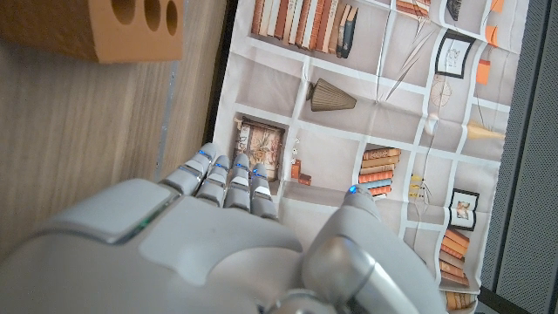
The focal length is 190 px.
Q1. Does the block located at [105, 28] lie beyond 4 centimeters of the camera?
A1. yes

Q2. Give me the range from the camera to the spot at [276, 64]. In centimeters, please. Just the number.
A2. 46.5

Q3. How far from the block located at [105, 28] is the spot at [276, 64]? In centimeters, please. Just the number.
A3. 42.2

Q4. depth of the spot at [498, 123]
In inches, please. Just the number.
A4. 22.7

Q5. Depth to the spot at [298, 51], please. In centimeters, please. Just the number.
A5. 47.7

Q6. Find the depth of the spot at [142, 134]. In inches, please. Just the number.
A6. 7.9

